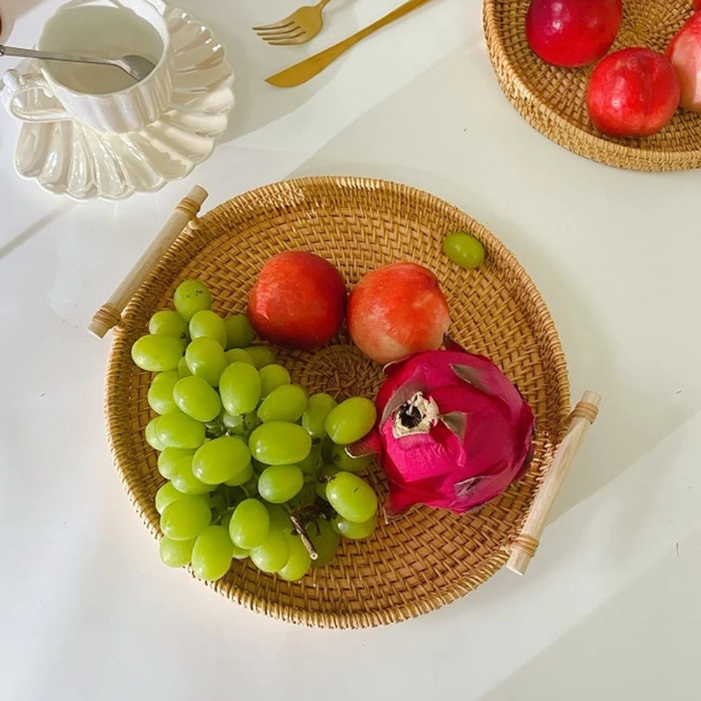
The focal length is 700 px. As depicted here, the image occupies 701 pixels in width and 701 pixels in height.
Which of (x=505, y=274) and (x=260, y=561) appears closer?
(x=260, y=561)

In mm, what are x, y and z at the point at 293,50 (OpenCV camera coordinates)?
(-65, -344, 800)

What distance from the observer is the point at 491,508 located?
2.05 feet

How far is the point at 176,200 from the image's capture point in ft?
2.41

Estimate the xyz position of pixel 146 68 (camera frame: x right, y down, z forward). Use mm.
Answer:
(-190, -262, 649)

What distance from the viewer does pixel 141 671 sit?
1.93ft

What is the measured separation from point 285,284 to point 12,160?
36 cm

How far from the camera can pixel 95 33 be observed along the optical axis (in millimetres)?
650

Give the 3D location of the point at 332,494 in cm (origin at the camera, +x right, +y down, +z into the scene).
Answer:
(-1, 11, 53)

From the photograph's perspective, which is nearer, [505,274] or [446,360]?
[446,360]

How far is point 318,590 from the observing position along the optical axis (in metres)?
0.59

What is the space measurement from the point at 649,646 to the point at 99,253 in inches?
25.3

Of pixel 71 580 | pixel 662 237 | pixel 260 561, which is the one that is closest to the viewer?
pixel 260 561

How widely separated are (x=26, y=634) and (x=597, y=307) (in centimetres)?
62

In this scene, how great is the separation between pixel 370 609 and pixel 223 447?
0.64ft

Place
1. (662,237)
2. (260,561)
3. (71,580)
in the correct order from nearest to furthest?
(260,561)
(71,580)
(662,237)

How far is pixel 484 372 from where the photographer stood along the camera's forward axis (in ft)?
1.75

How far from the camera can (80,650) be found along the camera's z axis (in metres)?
0.59

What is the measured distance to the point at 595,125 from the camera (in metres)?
0.75

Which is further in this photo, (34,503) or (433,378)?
(34,503)

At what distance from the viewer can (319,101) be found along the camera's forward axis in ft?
2.57

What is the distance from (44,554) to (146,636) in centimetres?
12

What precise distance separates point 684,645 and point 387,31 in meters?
0.71
